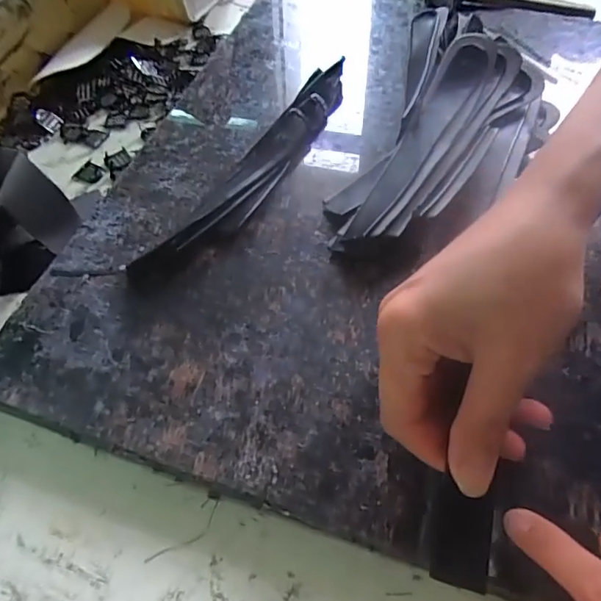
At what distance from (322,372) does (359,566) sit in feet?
0.322

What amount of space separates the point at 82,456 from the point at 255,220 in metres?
0.179

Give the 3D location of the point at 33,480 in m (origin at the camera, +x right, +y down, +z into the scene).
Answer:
(-0.146, 0.098, 0.274)

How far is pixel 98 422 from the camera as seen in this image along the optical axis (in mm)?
266

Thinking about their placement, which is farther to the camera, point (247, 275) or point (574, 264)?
point (247, 275)

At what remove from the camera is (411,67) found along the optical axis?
1.402ft

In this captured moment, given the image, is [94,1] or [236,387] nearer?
[236,387]

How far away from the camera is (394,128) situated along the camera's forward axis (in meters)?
0.393

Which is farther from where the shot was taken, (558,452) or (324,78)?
(324,78)

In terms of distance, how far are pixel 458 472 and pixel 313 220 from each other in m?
0.193

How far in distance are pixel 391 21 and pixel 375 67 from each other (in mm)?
75

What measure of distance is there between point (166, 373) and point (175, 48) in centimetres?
37.0

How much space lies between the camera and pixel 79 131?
43.7 centimetres

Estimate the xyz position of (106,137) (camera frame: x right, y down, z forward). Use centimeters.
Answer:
(-16.7, -14.1, 43.2)

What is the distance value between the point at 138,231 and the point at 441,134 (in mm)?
216

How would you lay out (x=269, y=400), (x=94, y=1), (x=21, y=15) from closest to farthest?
(x=269, y=400) < (x=21, y=15) < (x=94, y=1)

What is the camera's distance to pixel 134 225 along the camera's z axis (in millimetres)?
344

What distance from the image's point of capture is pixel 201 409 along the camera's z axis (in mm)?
269

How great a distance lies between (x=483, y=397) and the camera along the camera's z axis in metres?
0.209

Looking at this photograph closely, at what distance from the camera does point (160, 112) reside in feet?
1.458

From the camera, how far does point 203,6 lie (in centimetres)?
52.5

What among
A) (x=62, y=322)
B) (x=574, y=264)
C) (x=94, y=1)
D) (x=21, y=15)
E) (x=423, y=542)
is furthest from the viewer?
(x=94, y=1)

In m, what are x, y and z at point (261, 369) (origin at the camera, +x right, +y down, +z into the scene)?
(-0.022, 0.039, 0.281)
